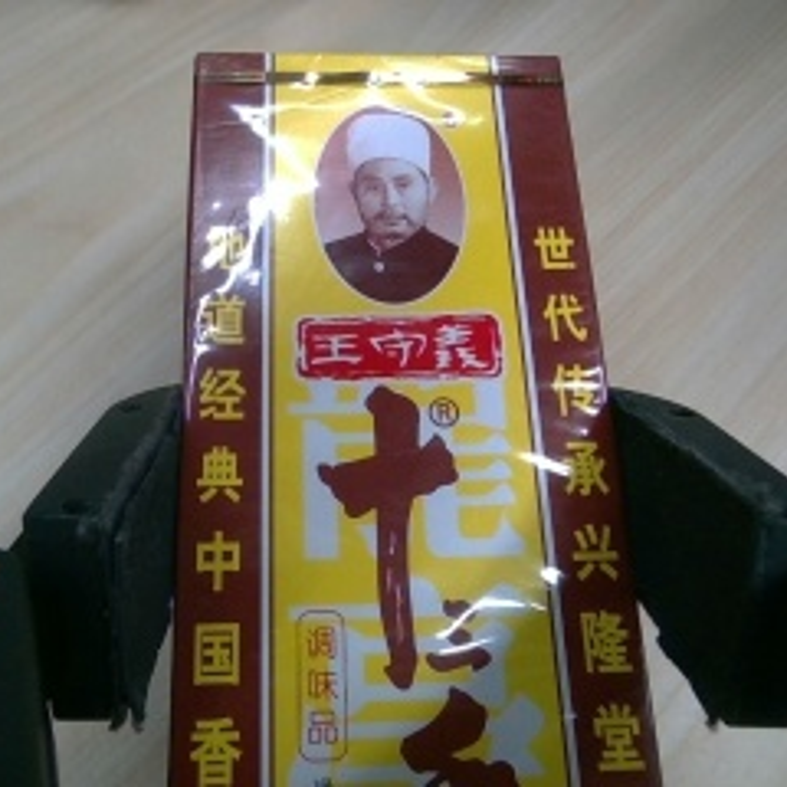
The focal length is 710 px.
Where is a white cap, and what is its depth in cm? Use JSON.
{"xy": [388, 136], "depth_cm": 9.5}
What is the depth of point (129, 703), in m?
0.07
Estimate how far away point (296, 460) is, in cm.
8.2
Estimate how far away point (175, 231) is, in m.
0.17
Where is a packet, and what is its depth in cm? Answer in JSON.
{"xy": [408, 637], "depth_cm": 7.6}
